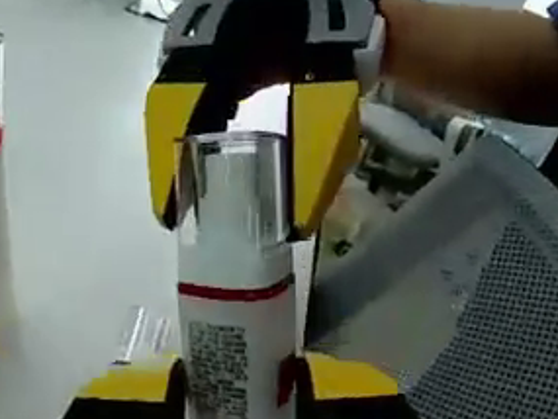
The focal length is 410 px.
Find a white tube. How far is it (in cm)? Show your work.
Pixel: (237, 290)
Edge pixels: (181, 321), (295, 317)
Size in the image = √((295 − 181)² + (321 − 317)²) = 114 px
Physical size ≈ 2.9 cm
Distance = focal length × physical size / size in the image = 410 × 2.9 / 114 = 10.4 cm
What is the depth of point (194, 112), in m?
0.13
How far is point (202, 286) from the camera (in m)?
0.10
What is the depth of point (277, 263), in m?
0.10
